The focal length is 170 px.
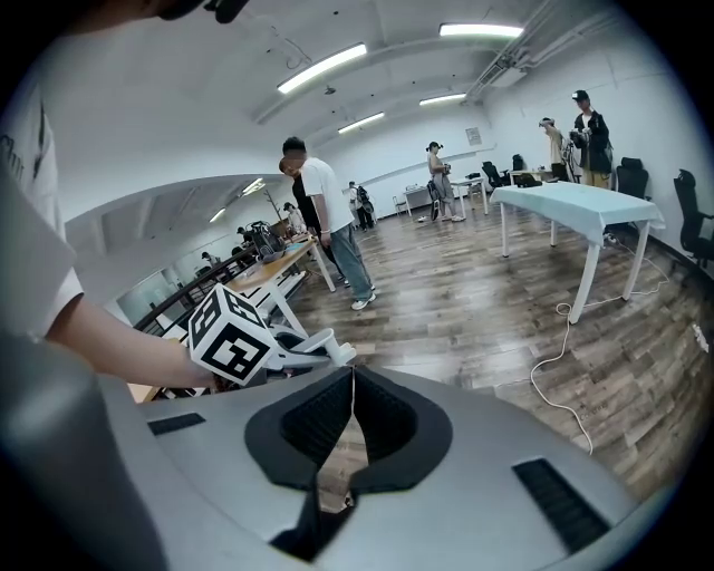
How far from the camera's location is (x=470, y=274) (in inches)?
59.74

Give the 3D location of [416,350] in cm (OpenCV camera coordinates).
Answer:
(42.2, 46.9, 106.5)

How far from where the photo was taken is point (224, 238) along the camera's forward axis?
199.87 inches

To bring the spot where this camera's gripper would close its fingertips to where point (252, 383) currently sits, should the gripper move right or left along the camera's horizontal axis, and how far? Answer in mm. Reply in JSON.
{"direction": "left", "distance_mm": 111}

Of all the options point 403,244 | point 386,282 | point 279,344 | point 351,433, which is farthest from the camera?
point 403,244

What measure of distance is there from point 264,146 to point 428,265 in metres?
3.862

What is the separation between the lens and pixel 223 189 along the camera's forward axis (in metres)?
4.001

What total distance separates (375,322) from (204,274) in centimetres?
197.0

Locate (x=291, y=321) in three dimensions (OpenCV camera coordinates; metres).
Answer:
(-0.551, 0.348, 1.402)

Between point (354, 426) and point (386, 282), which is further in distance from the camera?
point (386, 282)

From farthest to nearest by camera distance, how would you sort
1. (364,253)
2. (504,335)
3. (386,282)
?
1. (364,253)
2. (386,282)
3. (504,335)

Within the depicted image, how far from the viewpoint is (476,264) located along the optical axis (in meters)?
1.606

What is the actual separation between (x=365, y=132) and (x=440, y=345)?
6272mm

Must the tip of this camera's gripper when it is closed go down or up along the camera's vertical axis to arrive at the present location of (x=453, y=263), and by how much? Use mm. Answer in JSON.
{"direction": "up", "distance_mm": 267}

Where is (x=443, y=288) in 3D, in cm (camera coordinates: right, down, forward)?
(85.2, 6.0, 151.1)

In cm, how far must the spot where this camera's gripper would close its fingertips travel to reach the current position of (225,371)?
13.9

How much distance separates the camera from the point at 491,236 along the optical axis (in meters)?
1.995

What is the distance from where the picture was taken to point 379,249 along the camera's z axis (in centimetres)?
313.0

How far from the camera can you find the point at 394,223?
4.685 m

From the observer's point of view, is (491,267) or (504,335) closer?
(504,335)

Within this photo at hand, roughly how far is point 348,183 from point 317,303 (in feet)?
16.216

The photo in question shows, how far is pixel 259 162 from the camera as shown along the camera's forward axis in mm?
2563

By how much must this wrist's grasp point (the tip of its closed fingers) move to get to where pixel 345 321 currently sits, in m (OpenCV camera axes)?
(-0.086, 0.338, 1.521)

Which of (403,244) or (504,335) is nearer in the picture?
(504,335)

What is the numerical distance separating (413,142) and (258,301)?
6.089 metres

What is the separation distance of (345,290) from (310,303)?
0.500 meters

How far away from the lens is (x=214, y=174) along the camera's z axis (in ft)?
5.748
